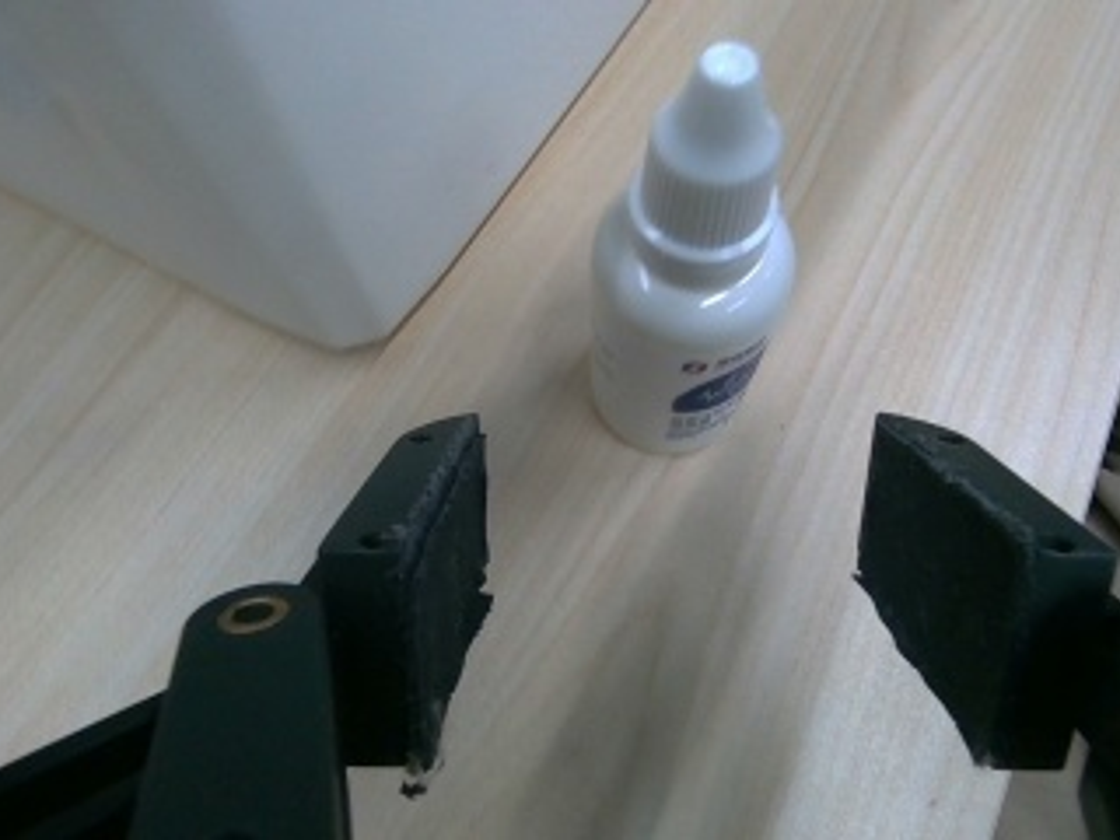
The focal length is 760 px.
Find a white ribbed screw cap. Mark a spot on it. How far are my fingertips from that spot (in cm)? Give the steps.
Where the fingertips would meet: at (673, 470), depth ≈ 11.4 cm
White ribbed screw cap: at (708, 169), depth ≈ 8.7 cm
Forward = object depth - fingertip depth = 8.7 - 11.4 = -2.7 cm
Right of the fingertips ≈ 0.2 cm
Down from the fingertips ≈ -3.6 cm
Distance = √(forward² + right² + down²) = √((-2.7)² + 0.2² + (-3.6)²) = 4.5 cm
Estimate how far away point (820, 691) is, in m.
0.139
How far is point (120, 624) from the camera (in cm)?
13.9
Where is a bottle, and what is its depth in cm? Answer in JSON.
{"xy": [694, 246], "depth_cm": 9.7}
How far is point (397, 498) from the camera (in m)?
0.079
